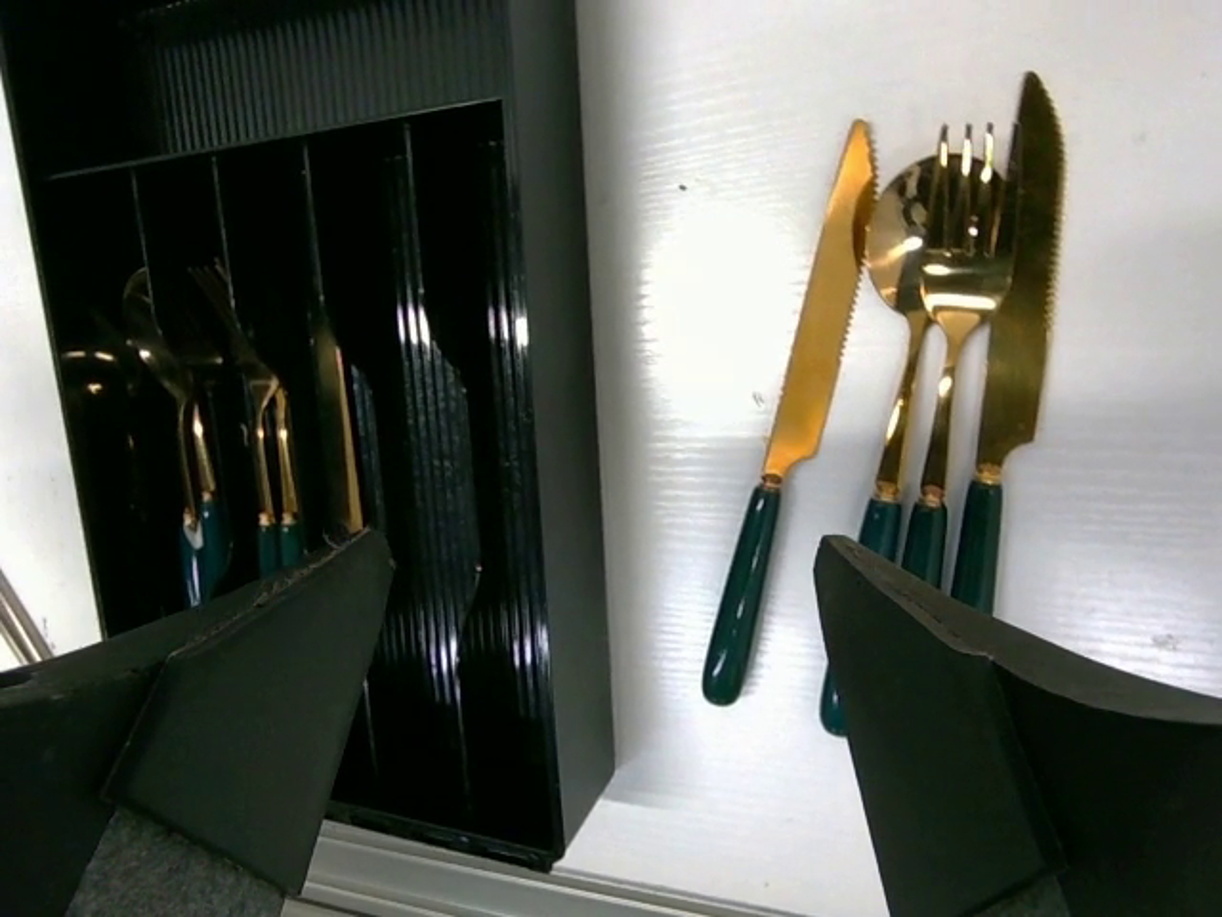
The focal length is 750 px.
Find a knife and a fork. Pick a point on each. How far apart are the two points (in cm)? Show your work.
Knife: pixel (812, 371), depth ≈ 24.1 cm
Fork: pixel (969, 268), depth ≈ 21.6 cm
Gap in the image plane ≈ 4.8 cm
Depth gap = 24.1 - 21.6 = 2.5 cm
Distance = sqrt(gap in the image plane^2 + depth gap^2) = sqrt(4.8^2 + 2.5^2) = 5.4 cm
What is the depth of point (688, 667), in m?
0.278
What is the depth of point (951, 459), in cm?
23.1
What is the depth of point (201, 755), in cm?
8.6
